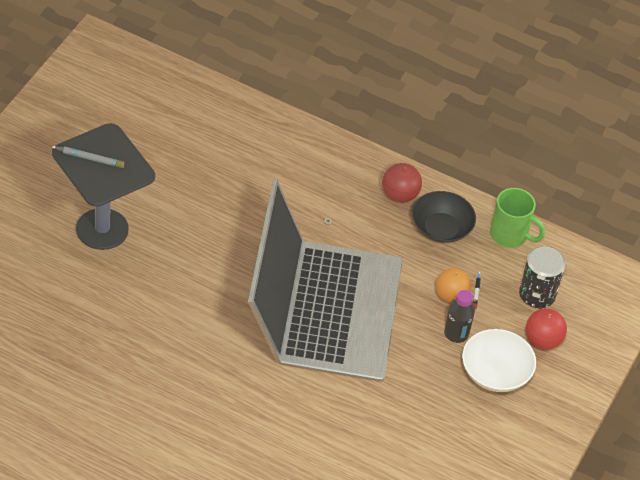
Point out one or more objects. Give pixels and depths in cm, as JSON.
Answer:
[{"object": "marker", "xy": [91, 156], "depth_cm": 415.7}]

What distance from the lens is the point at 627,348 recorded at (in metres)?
4.25

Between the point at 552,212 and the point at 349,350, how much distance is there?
130.0cm

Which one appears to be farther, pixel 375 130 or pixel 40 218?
pixel 375 130

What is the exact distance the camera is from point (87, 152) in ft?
13.66

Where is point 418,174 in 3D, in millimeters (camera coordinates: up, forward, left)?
(131, 4401, -197)

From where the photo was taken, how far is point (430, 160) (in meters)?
5.41

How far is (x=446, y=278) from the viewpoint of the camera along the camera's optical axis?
4.25m

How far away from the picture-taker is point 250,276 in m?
4.28

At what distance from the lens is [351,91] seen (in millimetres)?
5533

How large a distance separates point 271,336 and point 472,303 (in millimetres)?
389

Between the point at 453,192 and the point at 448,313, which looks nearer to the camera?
the point at 448,313

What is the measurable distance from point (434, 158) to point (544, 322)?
1291 millimetres

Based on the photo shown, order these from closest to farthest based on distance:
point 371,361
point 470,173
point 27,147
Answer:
point 371,361 < point 27,147 < point 470,173

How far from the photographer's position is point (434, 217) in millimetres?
4412

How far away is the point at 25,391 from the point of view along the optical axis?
13.347ft

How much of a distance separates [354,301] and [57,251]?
58.6cm

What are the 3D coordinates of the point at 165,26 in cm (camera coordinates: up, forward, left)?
(54.5, 561.8, 39.4)
